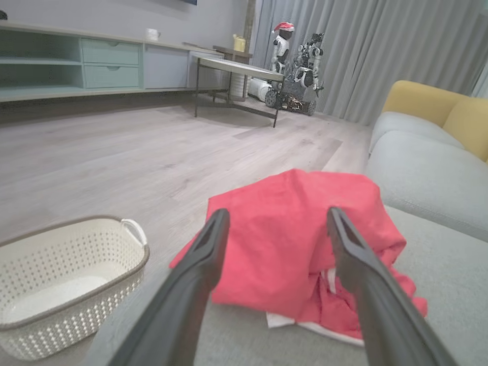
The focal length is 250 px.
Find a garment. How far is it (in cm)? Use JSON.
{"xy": [279, 258], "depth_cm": 22.5}
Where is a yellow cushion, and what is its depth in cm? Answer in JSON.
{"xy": [481, 117], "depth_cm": 164.2}
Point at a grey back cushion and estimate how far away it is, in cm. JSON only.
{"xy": [437, 183], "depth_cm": 71.7}
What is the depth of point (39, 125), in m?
1.363
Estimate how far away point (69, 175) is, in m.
1.004
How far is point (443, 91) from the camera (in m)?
2.465
